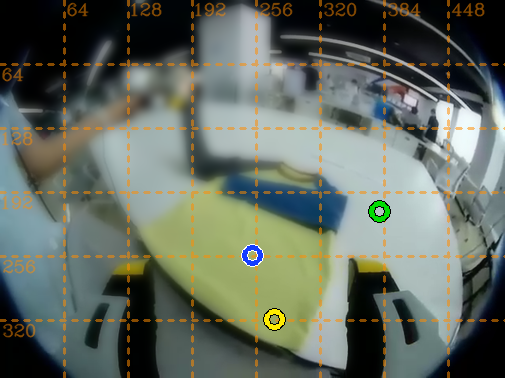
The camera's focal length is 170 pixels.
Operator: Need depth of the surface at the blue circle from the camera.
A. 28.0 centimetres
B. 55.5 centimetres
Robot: A
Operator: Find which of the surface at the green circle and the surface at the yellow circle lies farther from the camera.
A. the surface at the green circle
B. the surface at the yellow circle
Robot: A
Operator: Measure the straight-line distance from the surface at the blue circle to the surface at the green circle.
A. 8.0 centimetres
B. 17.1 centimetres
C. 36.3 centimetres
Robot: C
